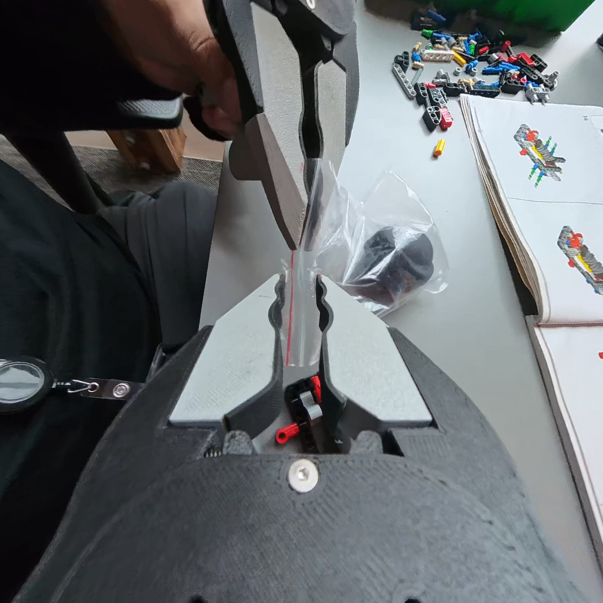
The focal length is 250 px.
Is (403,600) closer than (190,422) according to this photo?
Yes

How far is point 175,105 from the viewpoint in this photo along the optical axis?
27.1 centimetres

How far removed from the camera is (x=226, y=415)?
0.064 meters

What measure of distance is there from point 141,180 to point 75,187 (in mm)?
752

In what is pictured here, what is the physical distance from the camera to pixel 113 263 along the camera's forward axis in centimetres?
23.6

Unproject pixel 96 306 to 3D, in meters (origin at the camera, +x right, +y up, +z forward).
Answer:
(-0.159, -0.004, 0.197)

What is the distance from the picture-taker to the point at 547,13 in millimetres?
324

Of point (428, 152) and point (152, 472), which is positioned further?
point (428, 152)

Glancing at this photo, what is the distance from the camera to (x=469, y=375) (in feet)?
0.660

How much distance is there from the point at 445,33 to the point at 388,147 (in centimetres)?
20.6

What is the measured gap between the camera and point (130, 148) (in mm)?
863

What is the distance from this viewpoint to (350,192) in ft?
0.770

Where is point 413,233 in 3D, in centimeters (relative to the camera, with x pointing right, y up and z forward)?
(7.8, 4.7, 17.7)

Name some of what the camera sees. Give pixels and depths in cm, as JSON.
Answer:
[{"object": "open instruction booklet", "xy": [538, 212], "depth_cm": 24.7}, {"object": "bag", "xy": [375, 228], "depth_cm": 18.0}]

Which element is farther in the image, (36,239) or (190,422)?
(36,239)

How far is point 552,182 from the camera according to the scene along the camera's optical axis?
0.264 metres

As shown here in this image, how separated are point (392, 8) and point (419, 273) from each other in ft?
1.229

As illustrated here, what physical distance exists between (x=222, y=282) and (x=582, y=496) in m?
0.308
